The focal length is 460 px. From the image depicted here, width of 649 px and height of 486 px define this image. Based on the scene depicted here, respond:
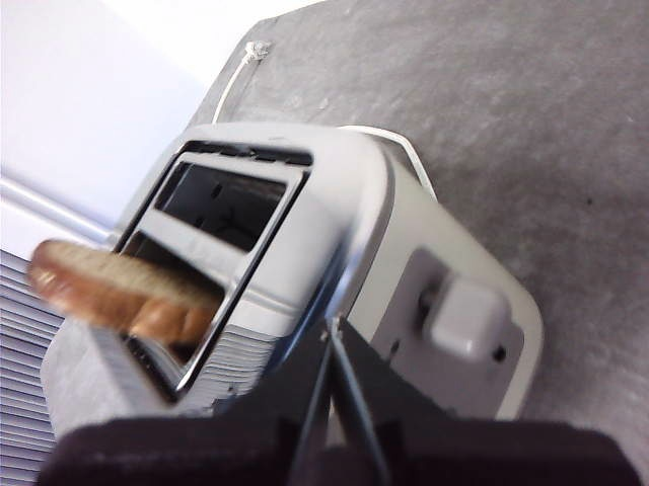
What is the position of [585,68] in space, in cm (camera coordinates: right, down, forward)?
(19.0, -13.1, 34.5)

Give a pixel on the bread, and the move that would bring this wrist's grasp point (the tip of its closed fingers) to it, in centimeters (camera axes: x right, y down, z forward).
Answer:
(112, 288), offset (-10.0, -0.9, 8.3)

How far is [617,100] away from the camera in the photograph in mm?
315

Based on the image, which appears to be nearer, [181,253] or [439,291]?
[439,291]

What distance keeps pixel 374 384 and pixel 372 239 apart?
75mm

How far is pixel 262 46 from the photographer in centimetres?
81.1

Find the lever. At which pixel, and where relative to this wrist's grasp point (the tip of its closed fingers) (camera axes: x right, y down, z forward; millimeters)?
[460,319], offset (46, -1, 43)

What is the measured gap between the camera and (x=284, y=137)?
0.220 metres

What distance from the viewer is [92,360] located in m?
0.683

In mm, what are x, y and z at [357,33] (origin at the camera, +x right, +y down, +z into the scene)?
(33, -278, 614)

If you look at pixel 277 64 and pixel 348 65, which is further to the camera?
pixel 277 64

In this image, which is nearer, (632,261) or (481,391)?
(481,391)

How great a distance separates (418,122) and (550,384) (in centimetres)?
27.2

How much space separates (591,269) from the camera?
277 mm

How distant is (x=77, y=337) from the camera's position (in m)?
0.762

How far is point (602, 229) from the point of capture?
28.3 cm

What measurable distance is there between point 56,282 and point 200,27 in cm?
81.2

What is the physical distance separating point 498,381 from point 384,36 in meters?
0.463

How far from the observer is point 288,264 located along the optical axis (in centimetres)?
17.5
